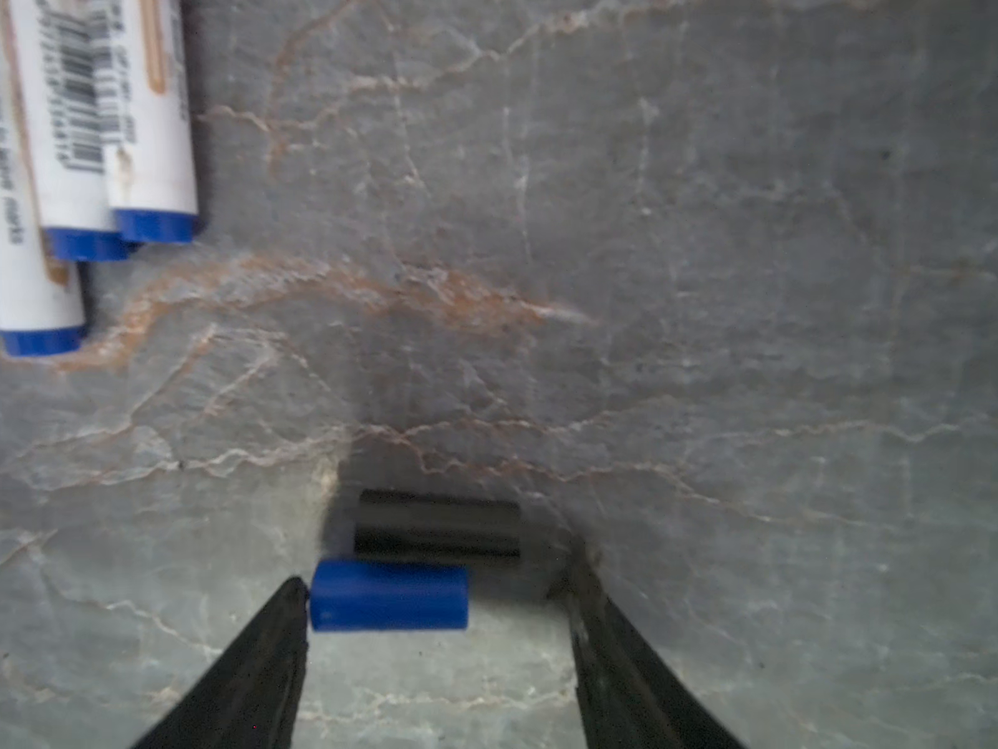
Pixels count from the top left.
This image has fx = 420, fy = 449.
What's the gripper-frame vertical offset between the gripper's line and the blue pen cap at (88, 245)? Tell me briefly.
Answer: Move 70 mm up.
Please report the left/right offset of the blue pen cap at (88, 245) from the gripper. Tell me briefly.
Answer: About 66 mm to the left.
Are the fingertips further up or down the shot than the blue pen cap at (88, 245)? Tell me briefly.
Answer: The fingertips are further down in the shot.
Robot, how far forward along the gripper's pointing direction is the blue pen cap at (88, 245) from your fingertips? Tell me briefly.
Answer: Around 20 mm forward.
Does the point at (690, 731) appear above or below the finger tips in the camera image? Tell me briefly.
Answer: The point at (690, 731) appears below the finger tips in the camera image.
